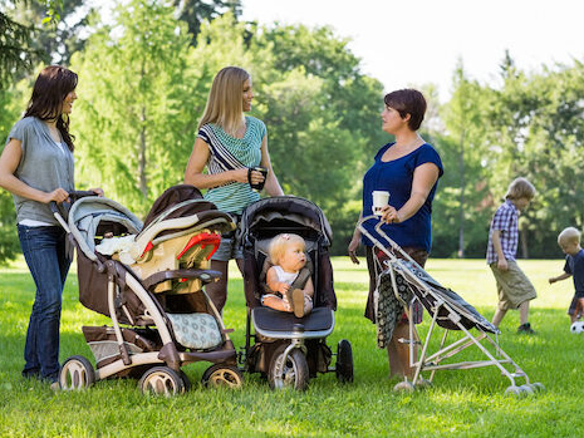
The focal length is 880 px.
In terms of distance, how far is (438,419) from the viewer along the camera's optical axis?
4787mm

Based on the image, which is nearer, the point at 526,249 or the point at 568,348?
the point at 568,348

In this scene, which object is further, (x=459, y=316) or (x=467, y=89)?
(x=467, y=89)

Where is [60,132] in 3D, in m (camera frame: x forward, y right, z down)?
(6.00, -1.56, -0.59)

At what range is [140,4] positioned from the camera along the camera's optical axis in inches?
1073

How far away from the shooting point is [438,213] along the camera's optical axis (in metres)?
50.7

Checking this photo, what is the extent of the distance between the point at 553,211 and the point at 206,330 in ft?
143

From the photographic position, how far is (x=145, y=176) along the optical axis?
94.4 feet

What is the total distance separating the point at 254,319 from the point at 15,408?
150cm

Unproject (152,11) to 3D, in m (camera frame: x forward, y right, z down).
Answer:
(27.17, -4.28, -6.36)

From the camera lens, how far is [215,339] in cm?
542

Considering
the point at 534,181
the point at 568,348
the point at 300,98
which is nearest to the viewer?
the point at 568,348

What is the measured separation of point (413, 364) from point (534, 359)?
6.98ft

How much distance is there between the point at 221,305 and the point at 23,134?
169 centimetres

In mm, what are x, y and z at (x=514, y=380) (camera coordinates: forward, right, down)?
(5692, 1437, 1047)

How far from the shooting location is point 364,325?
9.83 metres

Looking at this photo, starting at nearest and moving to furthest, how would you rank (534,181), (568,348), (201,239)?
(201,239) → (568,348) → (534,181)

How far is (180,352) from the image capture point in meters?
5.22

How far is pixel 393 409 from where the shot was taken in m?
4.96

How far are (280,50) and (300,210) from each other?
4324 cm

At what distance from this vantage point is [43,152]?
5.66 metres

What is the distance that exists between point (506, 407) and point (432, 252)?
47666 mm
